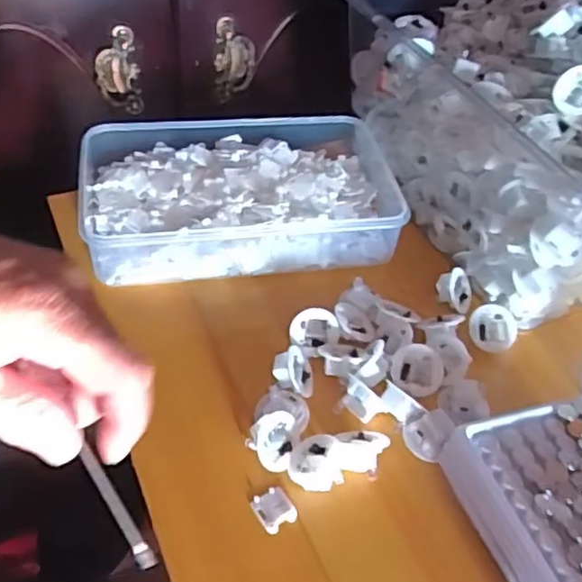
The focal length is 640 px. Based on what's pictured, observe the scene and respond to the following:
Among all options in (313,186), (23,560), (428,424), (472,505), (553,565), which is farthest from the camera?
(23,560)

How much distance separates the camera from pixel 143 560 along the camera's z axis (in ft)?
0.945

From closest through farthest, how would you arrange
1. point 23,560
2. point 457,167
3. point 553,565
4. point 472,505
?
point 553,565, point 472,505, point 457,167, point 23,560

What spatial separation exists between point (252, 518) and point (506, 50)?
0.418 m

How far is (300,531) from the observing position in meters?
0.354

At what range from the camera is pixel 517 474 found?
348 millimetres

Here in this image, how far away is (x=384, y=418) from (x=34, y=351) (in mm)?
225

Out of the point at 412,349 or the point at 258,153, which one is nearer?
the point at 412,349

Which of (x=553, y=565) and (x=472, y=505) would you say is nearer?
(x=553, y=565)

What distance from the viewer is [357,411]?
1.304 ft

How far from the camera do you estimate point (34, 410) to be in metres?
0.263

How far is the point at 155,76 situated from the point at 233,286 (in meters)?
0.286

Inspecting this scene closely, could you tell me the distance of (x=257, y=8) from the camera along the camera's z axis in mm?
629

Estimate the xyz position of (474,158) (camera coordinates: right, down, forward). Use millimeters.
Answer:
(121, -88, 425)

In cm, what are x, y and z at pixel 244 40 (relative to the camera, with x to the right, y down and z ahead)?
(-4.6, -24.8, 63.5)

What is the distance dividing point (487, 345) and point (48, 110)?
1.558ft

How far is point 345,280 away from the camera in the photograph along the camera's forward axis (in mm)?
490

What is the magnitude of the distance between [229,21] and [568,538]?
1.727 ft

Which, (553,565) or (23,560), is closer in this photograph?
(553,565)

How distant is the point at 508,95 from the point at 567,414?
22.3 centimetres

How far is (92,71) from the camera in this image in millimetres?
609

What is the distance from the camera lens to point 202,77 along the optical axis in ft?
2.159

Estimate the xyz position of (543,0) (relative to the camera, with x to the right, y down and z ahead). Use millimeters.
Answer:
(208, -239, 526)
